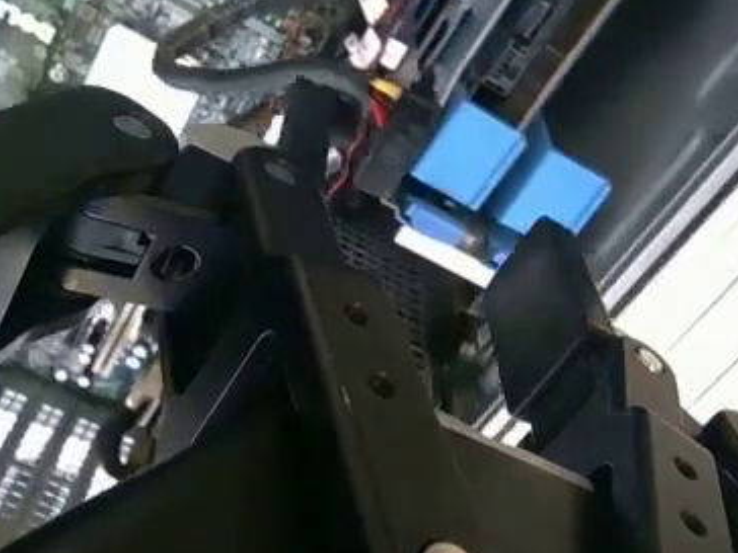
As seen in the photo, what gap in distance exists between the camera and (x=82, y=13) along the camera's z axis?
331mm

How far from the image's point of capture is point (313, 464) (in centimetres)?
7.9

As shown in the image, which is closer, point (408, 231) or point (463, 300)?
point (408, 231)

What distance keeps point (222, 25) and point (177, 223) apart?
10.1 cm

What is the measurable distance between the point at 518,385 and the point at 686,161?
0.123 meters

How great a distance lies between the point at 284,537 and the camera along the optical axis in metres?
0.073

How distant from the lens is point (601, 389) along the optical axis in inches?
4.56

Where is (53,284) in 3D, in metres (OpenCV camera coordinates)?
(-0.038, 0.001, 0.097)

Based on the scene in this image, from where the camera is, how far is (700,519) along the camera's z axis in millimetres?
88

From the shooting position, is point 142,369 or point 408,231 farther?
point 142,369

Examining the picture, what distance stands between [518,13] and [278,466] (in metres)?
0.159

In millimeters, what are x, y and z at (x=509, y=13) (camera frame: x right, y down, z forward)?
(37, -69, 206)

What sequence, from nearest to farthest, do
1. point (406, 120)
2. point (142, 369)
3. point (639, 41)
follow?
point (406, 120) < point (639, 41) < point (142, 369)

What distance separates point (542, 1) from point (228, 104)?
0.180 meters

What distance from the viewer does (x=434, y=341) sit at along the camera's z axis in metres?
0.293

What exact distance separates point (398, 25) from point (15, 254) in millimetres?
212

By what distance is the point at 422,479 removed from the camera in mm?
75

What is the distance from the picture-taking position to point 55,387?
444 mm

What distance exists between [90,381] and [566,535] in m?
0.390

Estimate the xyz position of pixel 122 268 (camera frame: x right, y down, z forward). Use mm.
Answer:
(-31, -1, 103)

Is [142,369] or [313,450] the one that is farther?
[142,369]

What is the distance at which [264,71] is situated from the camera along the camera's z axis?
0.559ft

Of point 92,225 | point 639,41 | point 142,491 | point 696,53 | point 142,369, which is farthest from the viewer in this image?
point 142,369
